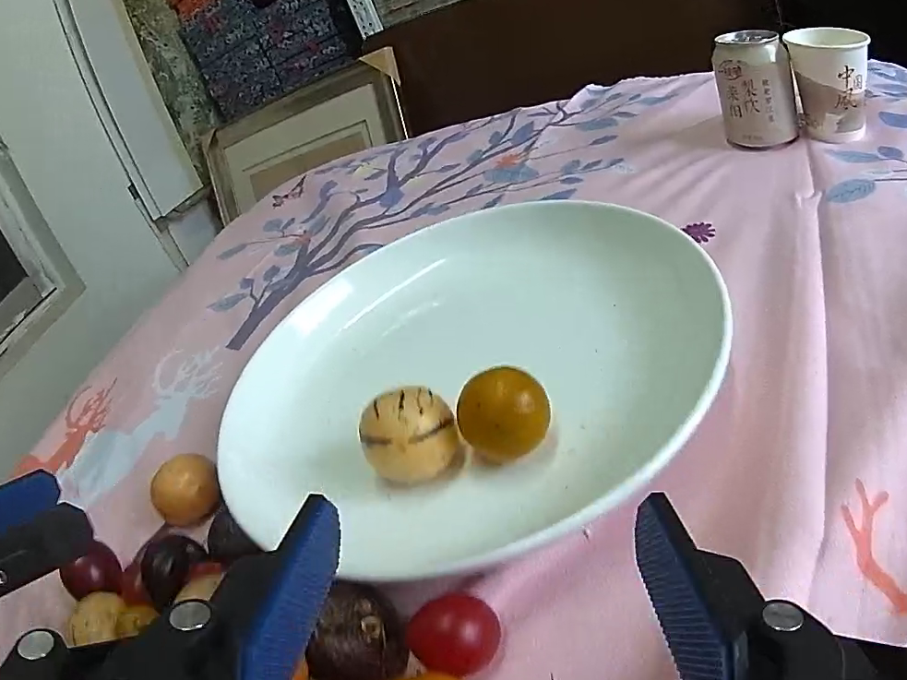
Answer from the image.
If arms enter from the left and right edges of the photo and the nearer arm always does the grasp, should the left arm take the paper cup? no
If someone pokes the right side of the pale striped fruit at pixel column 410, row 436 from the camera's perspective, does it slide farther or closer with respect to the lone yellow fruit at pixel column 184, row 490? closer
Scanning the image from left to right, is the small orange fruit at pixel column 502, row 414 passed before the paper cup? yes
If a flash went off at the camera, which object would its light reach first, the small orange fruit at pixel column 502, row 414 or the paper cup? the small orange fruit
